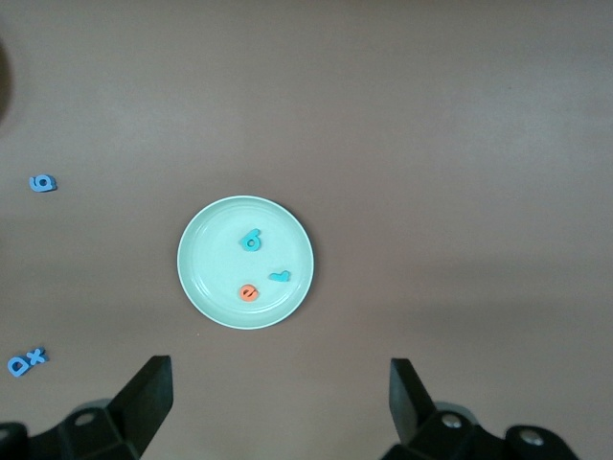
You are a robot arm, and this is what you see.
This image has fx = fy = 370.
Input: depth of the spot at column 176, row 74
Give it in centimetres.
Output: ~52.6 cm
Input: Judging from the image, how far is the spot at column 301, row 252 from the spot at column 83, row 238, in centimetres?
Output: ~33.6 cm
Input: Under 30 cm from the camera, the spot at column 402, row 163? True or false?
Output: false
